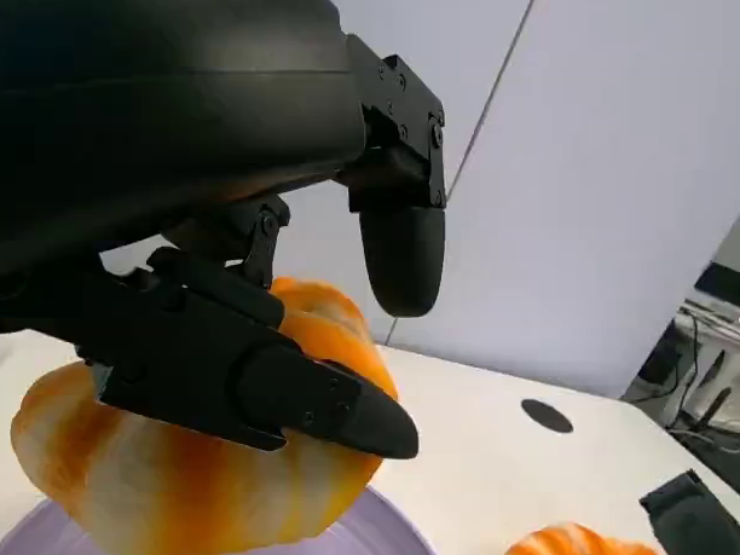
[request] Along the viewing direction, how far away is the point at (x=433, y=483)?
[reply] 336 millimeters
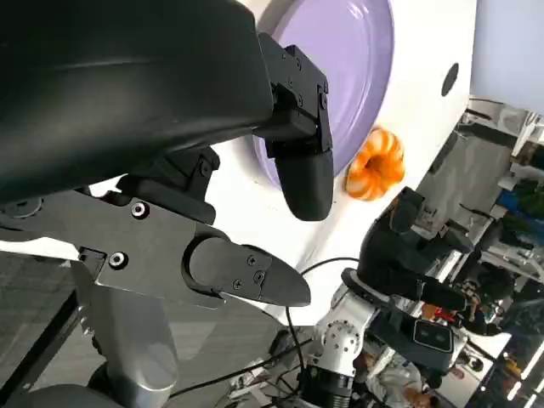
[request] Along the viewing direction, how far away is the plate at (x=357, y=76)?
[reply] 347 millimeters
